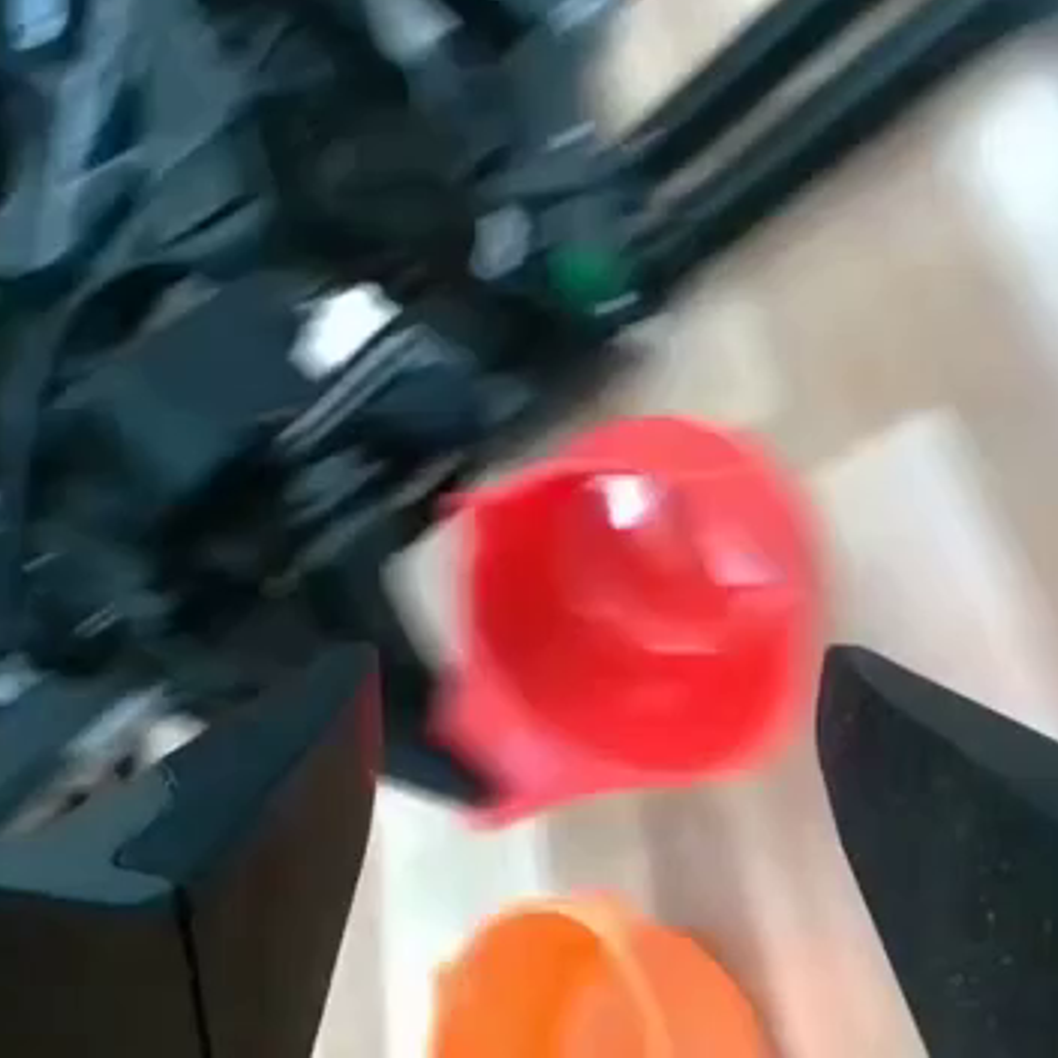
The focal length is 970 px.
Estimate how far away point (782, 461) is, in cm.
31.3
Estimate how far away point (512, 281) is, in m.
0.379
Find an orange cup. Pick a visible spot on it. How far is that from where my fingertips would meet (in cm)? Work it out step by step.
Where the fingertips would meet: pixel (595, 688), depth: about 10.9 cm
Orange cup: pixel (575, 981), depth: about 29.3 cm
Forward = object depth - fingertip depth = 29.3 - 10.9 = 18.4 cm
Right of the fingertips: about 1.2 cm
Down from the fingertips: about 12.0 cm
Total distance = sqrt(forward^2 + right^2 + down^2) = sqrt(18.4^2 + 1.2^2 + 12.0^2) = 22.0 cm
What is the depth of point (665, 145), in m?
0.382
